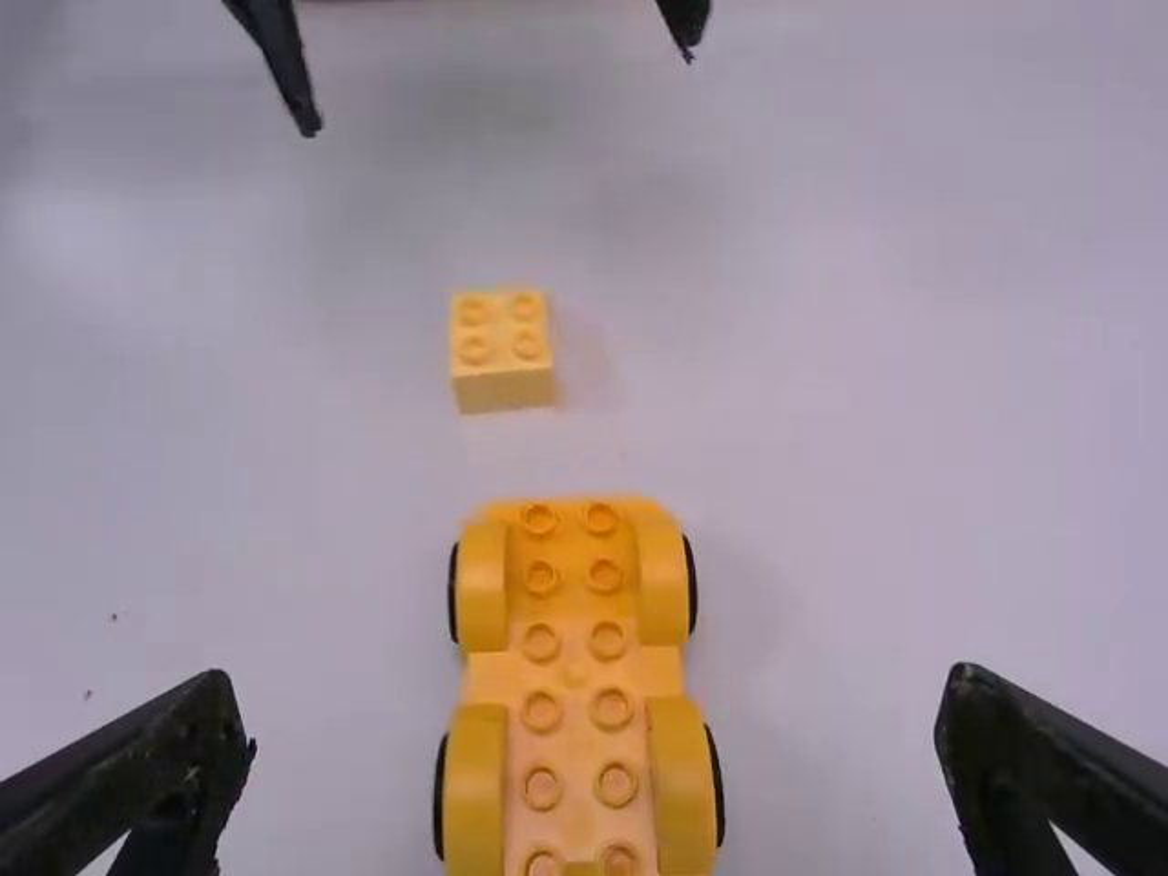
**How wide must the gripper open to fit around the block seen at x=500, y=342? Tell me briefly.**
Maybe 3.2 cm.

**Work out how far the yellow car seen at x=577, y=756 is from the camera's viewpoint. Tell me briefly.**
Estimated at 15.7 cm.

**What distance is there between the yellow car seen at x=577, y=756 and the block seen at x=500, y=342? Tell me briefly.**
About 12.4 cm, straight-line.

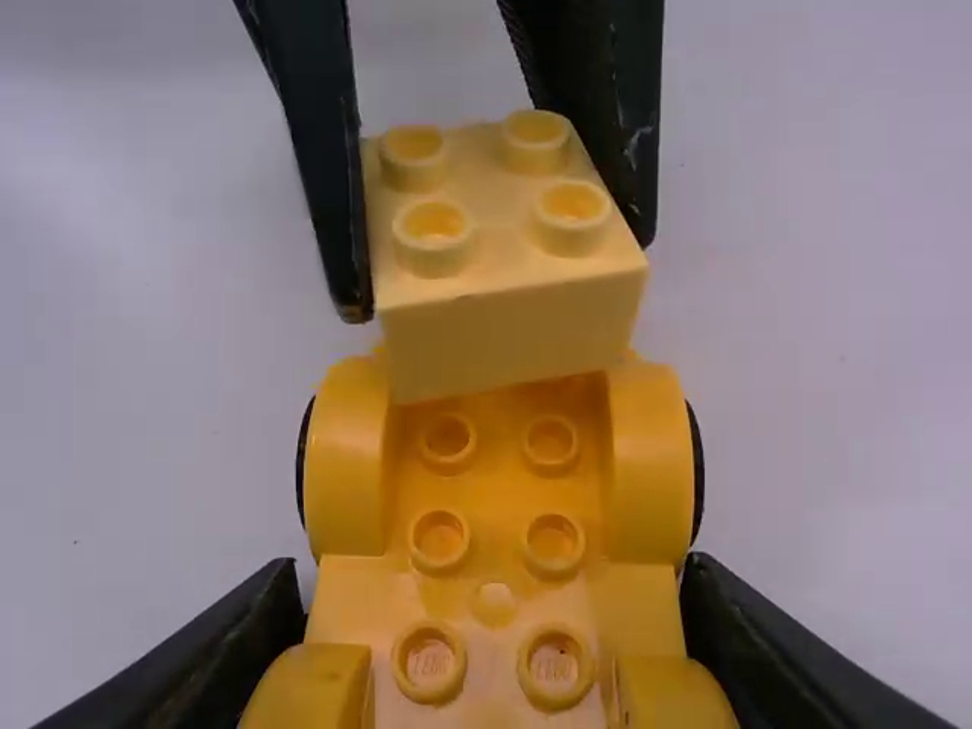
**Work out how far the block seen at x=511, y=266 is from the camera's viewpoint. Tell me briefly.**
Estimated at 7.1 cm.

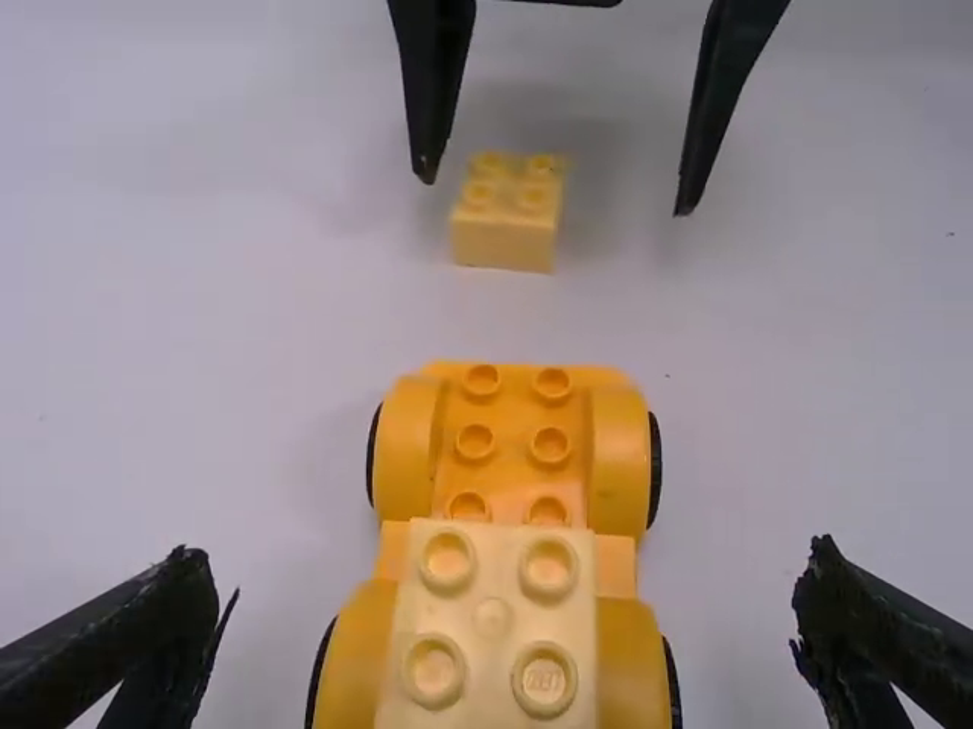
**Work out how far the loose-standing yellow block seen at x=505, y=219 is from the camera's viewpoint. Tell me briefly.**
Estimated at 17.7 cm.

